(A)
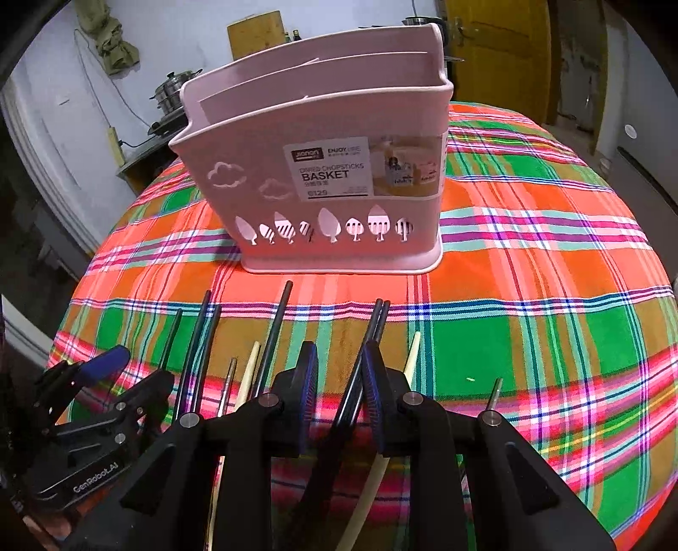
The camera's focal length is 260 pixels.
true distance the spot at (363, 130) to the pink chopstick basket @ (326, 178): 3.1 centimeters
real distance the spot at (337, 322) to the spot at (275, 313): 4.1 centimeters
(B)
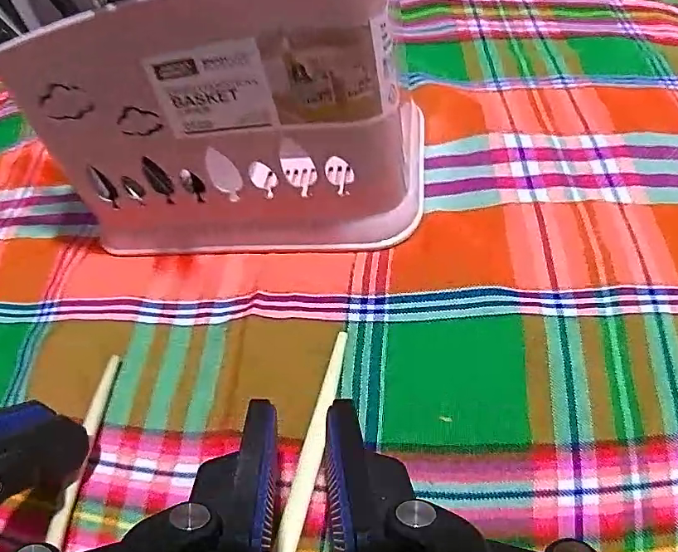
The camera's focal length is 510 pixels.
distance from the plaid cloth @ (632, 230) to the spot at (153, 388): 18.7 centimeters
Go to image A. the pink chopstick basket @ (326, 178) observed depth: 11.7 centimeters
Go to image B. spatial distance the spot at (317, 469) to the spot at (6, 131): 34.2 centimeters
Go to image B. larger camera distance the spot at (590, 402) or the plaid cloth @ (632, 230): the plaid cloth @ (632, 230)
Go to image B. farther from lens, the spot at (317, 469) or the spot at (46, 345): the spot at (46, 345)
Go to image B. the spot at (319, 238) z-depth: 19.5 centimeters
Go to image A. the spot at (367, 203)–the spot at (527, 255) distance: 11.8 centimeters
